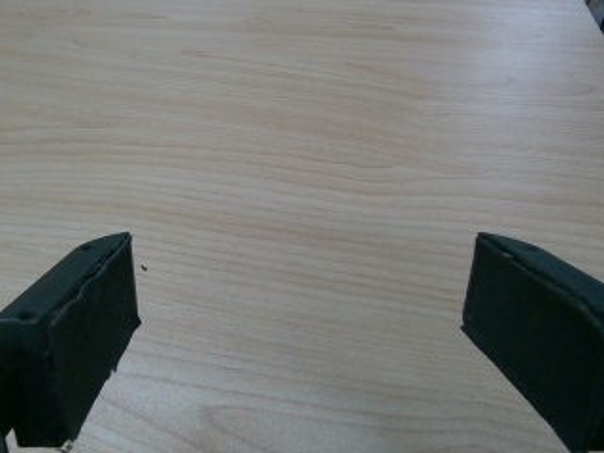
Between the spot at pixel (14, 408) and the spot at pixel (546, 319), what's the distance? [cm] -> 9.0
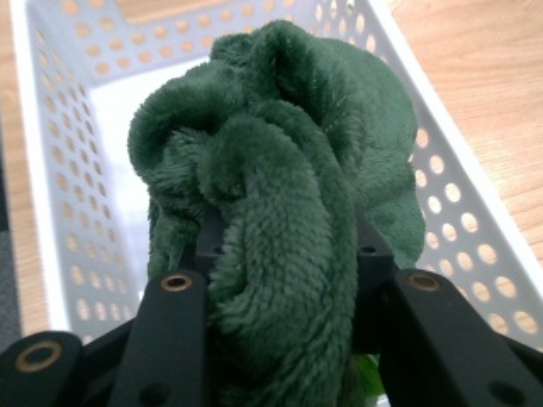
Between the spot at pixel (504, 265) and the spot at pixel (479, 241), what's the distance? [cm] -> 1.3
